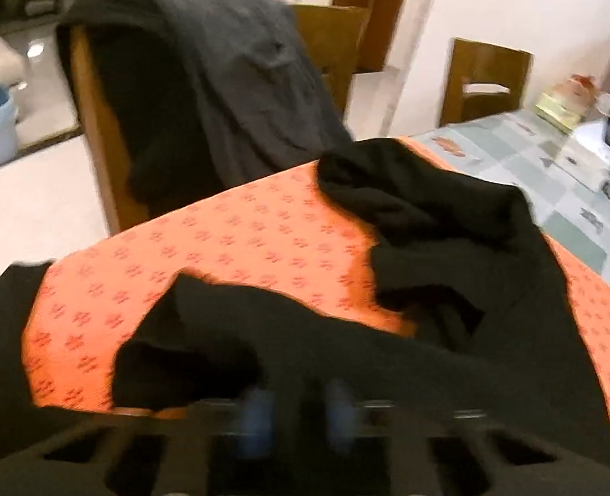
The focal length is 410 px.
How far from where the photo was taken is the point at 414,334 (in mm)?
258

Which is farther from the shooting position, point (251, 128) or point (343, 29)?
point (343, 29)

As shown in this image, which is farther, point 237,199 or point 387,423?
point 237,199

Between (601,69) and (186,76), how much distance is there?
3.270 ft

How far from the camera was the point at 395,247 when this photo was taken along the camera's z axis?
1.048 ft

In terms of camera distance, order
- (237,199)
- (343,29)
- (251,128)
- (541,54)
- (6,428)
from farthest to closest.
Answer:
1. (541,54)
2. (343,29)
3. (251,128)
4. (237,199)
5. (6,428)

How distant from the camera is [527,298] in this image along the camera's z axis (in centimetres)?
25.7

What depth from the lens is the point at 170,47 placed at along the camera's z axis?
0.397m

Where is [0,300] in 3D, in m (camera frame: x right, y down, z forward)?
(-0.195, 0.029, 0.213)

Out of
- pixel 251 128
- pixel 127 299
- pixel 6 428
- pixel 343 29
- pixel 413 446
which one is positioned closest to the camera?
pixel 413 446

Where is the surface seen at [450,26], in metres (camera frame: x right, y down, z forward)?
(0.427, -0.663, 1.058)

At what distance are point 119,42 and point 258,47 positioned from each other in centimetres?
16.0

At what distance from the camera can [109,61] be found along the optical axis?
38.3 cm

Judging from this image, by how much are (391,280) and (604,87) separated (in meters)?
0.765

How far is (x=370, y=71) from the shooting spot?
336.6cm

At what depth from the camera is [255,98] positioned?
473mm

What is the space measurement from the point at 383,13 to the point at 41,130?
9.022 feet

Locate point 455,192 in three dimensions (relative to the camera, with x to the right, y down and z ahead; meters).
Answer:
(0.117, -0.045, 0.309)

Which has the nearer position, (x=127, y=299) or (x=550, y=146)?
(x=127, y=299)

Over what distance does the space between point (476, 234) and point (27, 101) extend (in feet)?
9.022

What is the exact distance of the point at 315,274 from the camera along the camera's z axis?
0.991 ft

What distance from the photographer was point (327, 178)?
0.378 metres

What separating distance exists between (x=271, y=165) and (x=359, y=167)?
181 mm
